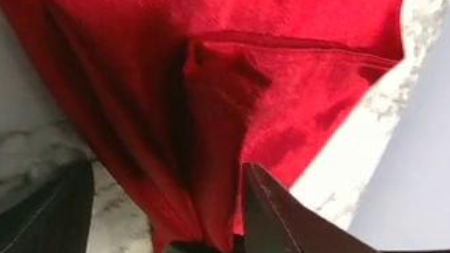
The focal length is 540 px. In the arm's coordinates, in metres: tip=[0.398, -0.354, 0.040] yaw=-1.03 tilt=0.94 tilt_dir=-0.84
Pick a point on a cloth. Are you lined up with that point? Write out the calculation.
Cloth: pixel (201, 3)
Spot straight below the gripper: (142, 163)
Offset right in the picture ≈ 0.027 m
Offset up in the picture ≈ 0.040 m
Picture right, in the arm's axes = (cos(yaw), sin(yaw)) = (cos(-1.03), sin(-1.03)) = (0.515, -0.857)
Picture up, in the arm's axes = (-sin(yaw), cos(yaw)) = (0.857, 0.515)
Move = offset right × picture right + offset up × picture up = 0.027 × (0.515, -0.857) + 0.040 × (0.857, 0.515) = (0.048, -0.003) m
Goal = tip + move = (0.398, -0.354) + (0.048, -0.003) = (0.446, -0.357) m
Distance to move = √(0.048² + (-0.003)²) = 0.048 m
Lined up (within 0.02 m)? 0.048 ≥ 0.02, so no
